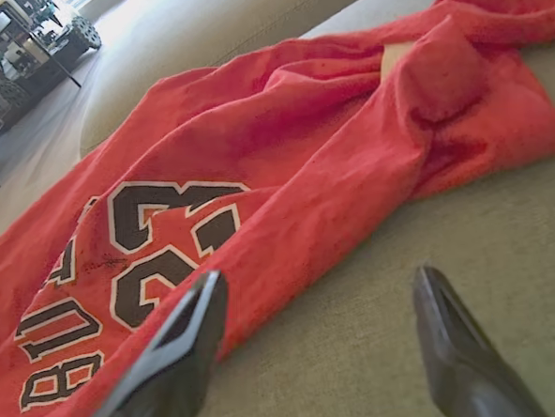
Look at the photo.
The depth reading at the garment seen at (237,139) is 0.249 m.
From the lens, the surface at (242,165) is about 0.249 m away.
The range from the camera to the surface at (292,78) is 0.242 m.
